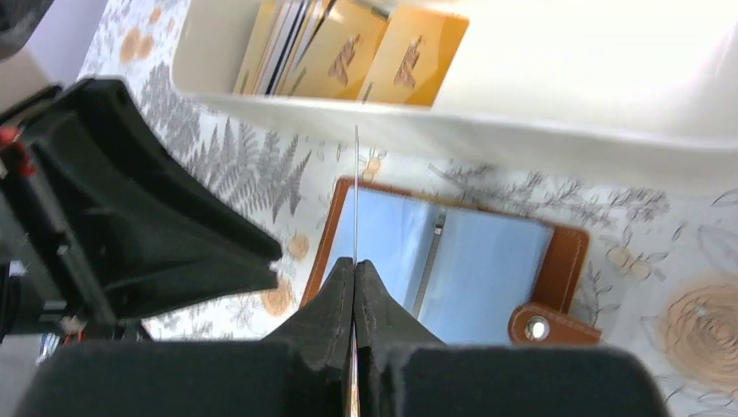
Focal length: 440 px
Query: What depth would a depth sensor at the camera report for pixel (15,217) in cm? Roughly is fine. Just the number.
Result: 16
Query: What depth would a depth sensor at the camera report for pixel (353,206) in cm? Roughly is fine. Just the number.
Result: 29
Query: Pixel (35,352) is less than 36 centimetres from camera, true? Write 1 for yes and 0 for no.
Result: 0
